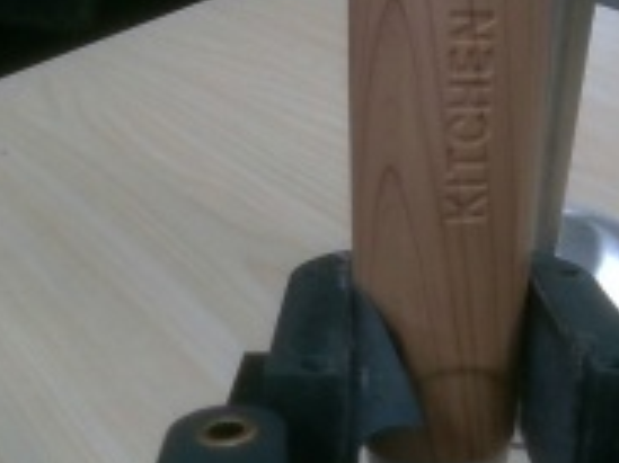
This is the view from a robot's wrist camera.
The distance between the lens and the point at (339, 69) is 0.502 m.
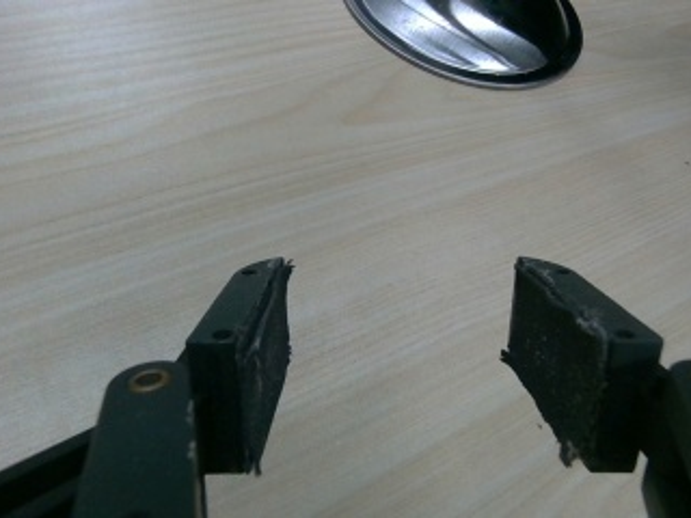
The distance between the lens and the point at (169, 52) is 0.211 m.
